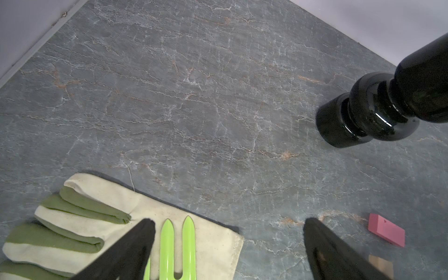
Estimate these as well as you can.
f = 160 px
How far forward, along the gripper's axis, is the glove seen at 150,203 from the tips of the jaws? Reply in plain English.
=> To be level with the glove seen at 150,203, the gripper must still advance 3.4 inches.
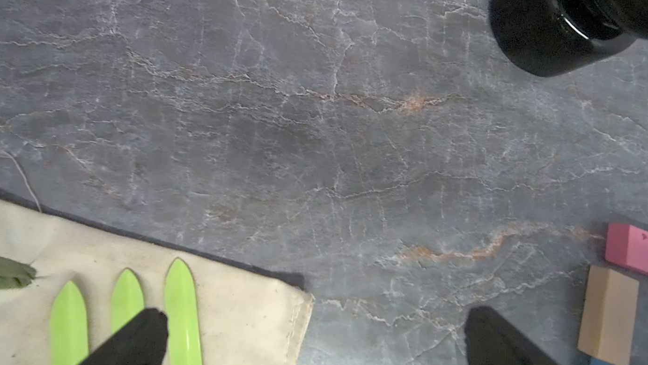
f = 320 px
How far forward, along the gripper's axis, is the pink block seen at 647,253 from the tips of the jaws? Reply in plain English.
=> To be level with the pink block seen at 647,253, the gripper must still advance 4.5 inches.
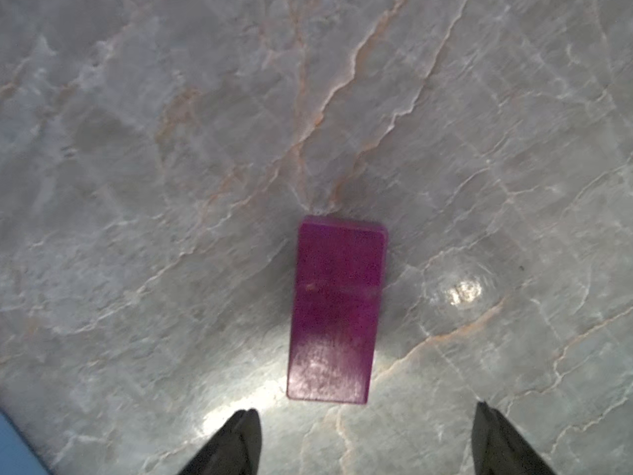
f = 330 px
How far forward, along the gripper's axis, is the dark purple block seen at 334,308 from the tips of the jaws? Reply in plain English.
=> To be level with the dark purple block seen at 334,308, the gripper must still advance 1.1 inches.
